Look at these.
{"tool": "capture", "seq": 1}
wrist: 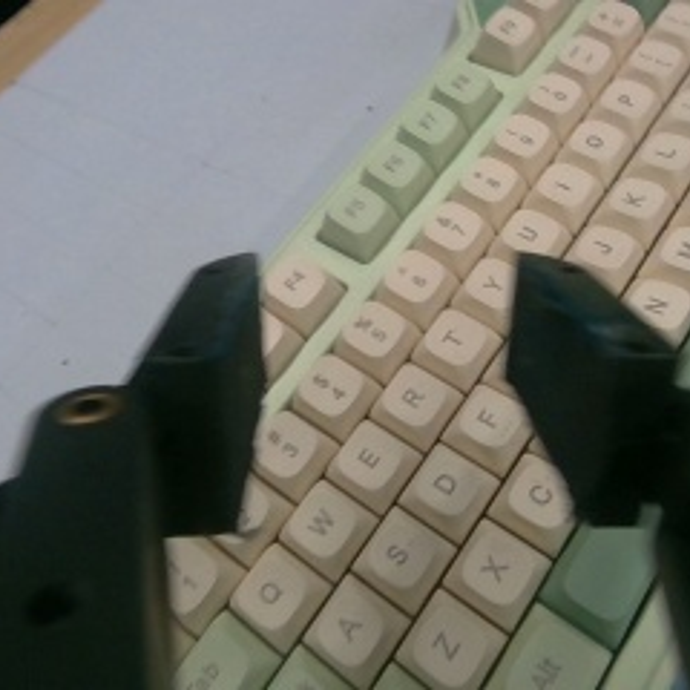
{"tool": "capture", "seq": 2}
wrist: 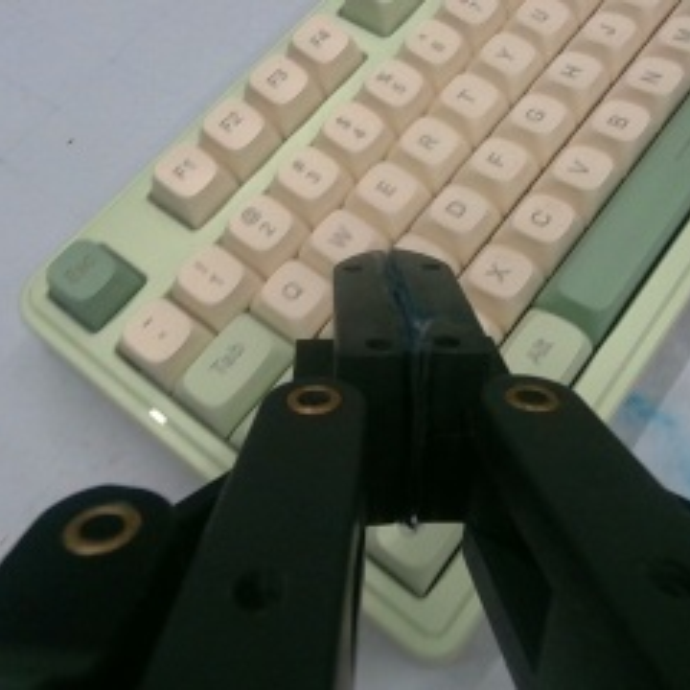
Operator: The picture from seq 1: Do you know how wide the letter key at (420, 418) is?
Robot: The letter key at (420, 418) is roughly 0.6 inches across.
